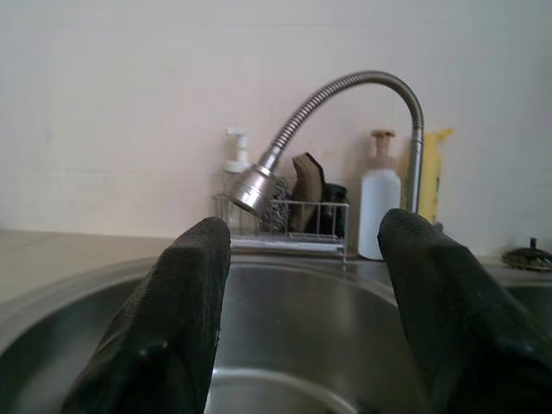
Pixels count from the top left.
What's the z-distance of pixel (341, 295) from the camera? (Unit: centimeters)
43.0cm.
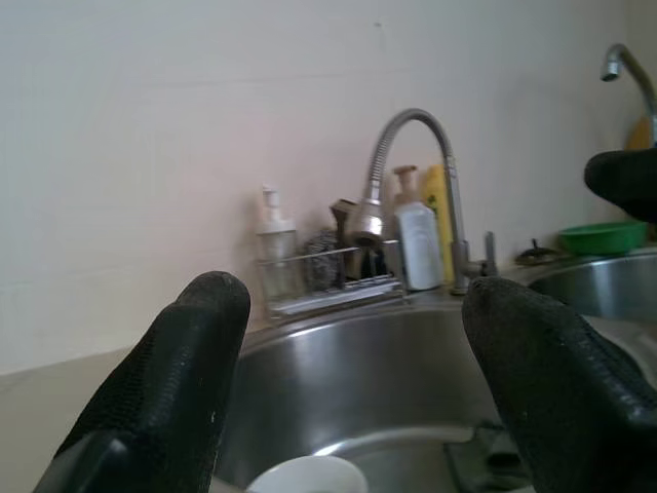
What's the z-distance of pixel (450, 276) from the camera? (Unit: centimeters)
61.3cm.
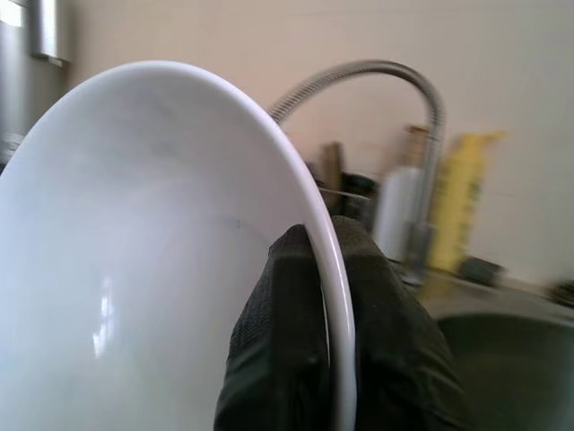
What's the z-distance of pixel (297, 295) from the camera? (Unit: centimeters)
6.2cm.
